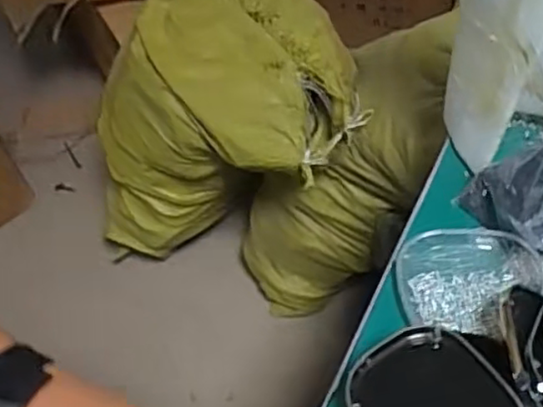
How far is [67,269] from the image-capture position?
1.877 meters

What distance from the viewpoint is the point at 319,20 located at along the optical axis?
1.176 meters

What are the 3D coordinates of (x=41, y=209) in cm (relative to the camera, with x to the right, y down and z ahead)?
(-60.9, 1.7, 198.8)

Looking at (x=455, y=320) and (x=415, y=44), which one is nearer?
(x=455, y=320)

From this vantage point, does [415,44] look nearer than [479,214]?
No

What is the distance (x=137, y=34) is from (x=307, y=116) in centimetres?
38.0

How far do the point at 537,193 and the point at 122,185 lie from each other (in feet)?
3.394

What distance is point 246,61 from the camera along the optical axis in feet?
3.871

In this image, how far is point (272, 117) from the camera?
113.2 centimetres

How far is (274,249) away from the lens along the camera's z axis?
4.850 feet

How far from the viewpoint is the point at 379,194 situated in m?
1.201

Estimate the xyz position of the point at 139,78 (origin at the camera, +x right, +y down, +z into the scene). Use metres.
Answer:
(-0.231, -0.229, 1.292)

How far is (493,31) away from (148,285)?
1.291 metres

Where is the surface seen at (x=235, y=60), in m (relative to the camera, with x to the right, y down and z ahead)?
(-0.057, -0.250, 1.195)

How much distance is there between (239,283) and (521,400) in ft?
3.771

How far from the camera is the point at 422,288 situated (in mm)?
658

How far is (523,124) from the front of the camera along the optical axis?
770mm

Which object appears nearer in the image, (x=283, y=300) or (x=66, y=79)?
(x=283, y=300)

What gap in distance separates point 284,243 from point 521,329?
0.884 metres

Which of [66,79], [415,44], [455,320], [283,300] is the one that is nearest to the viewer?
[455,320]

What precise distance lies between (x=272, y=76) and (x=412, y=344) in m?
0.692

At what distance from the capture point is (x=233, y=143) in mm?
1143

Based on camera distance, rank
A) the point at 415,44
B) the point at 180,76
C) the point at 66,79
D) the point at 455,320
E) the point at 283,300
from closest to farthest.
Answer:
the point at 455,320 → the point at 415,44 → the point at 180,76 → the point at 283,300 → the point at 66,79
